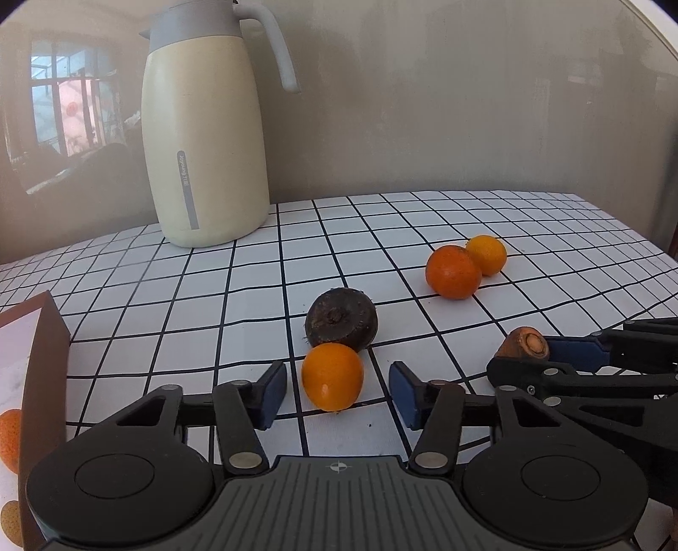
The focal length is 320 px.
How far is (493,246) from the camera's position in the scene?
9.45 inches

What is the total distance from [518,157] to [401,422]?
0.51 meters

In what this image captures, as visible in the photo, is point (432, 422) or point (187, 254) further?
point (187, 254)

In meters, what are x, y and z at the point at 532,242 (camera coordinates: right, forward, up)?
(0.222, 0.311, 0.059)

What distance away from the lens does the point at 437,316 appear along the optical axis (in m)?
0.22

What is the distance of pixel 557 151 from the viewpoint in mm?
451

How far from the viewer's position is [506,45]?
13.13 inches

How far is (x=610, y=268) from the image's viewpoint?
0.26m

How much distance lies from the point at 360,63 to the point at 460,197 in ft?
0.78

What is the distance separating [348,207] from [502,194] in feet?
0.86

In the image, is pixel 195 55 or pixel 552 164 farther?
pixel 552 164

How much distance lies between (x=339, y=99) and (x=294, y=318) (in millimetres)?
315

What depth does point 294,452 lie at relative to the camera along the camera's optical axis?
136mm

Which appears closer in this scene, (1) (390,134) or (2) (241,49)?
(2) (241,49)

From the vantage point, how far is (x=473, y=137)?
424mm

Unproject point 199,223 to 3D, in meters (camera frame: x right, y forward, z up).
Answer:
(-0.138, 0.288, 0.070)

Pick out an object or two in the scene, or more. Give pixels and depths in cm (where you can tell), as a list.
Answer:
- brown box (43, 381)
- checked tablecloth (211, 296): 24.1 cm
- small orange (333, 377): 14.2 cm
- dark brown round fruit (341, 324): 17.3 cm
- tall cream jug (203, 140): 24.9 cm

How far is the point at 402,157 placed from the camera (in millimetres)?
427
